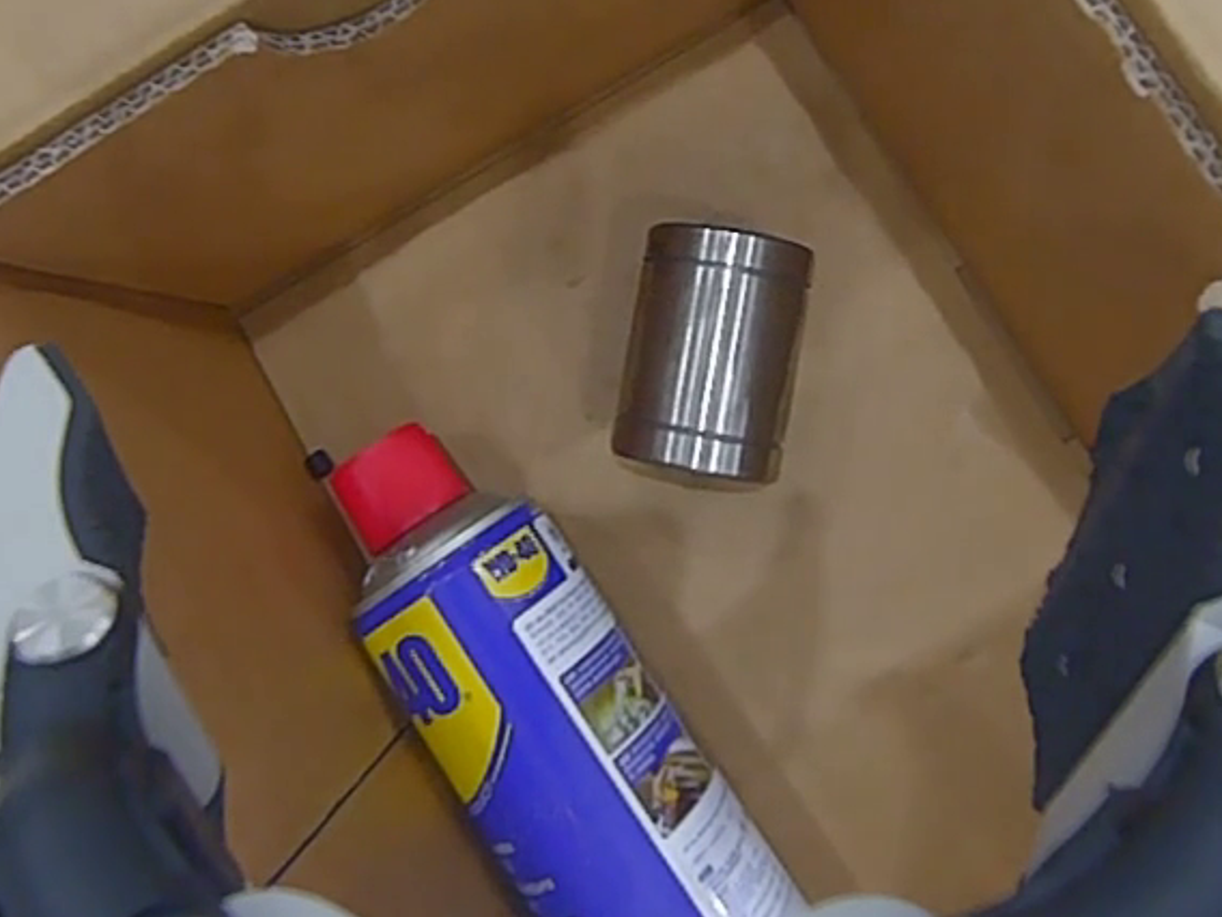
In this picture, how far from the camera is the spray can, in metres? Just the number.
=> 0.269
To grasp the metal cylinder, what opening width is needed, in metres? Just the number.
=> 0.048
What length does the metal cylinder have, in metres? Just the number.
=> 0.074
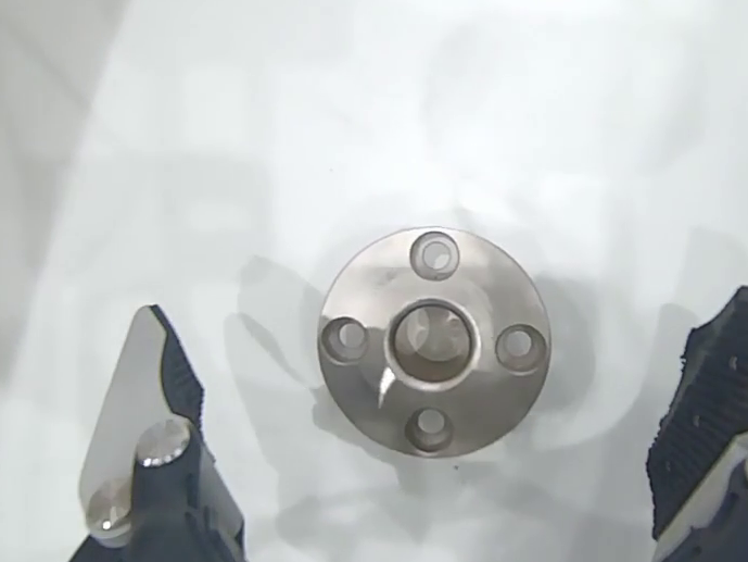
In this picture, how far from the camera is the white table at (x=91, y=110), in metres? Just the number.
=> 0.153
To grasp the round metal flange, what opening width is needed, in metres? Just the number.
=> 0.056
